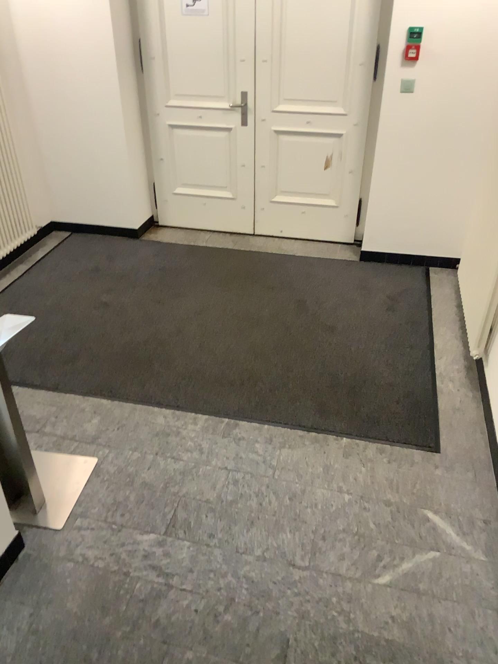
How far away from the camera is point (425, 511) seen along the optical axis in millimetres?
2377

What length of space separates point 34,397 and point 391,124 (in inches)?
113

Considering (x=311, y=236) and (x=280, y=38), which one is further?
(x=311, y=236)

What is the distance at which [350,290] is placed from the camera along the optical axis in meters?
4.00

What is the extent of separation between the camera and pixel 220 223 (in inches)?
188

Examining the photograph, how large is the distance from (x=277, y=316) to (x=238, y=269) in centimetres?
76

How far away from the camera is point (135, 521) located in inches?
91.9

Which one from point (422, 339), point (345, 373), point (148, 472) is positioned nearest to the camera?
point (148, 472)

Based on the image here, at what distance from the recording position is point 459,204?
3.94 meters

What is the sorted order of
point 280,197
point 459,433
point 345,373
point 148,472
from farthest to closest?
point 280,197 > point 345,373 > point 459,433 > point 148,472

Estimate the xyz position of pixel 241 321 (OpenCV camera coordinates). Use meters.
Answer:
(-0.04, -0.02, 3.65)

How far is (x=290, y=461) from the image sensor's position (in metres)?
2.62

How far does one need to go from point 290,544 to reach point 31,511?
1.11 metres

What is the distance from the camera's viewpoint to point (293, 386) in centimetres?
309

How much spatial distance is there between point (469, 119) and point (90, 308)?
9.30 ft

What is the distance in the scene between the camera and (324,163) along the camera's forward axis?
4.30 m

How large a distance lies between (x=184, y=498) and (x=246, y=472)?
314 millimetres

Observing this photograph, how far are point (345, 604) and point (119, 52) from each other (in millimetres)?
3848

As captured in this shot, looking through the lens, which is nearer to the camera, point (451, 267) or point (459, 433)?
point (459, 433)

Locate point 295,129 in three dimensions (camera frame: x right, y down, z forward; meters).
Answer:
(0.37, -1.49, 4.22)

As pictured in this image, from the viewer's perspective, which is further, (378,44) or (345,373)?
(378,44)

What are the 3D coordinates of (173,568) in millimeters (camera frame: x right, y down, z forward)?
(-289, 948, 2150)

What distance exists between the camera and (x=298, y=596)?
6.72 feet
